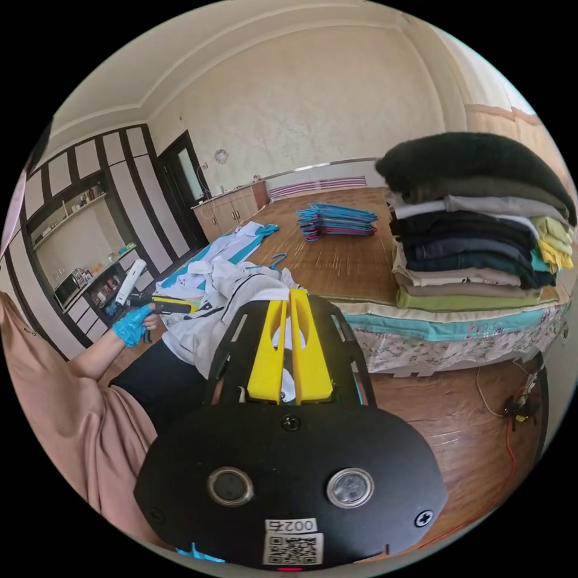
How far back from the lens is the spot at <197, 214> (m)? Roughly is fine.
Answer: 2.84 metres
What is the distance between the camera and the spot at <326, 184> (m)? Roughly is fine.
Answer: 2.37 metres
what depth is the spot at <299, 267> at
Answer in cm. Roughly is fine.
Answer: 77 centimetres
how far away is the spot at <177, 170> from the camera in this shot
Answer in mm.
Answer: 2857 millimetres
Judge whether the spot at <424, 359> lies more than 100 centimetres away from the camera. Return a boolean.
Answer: false
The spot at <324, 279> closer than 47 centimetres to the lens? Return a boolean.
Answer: false
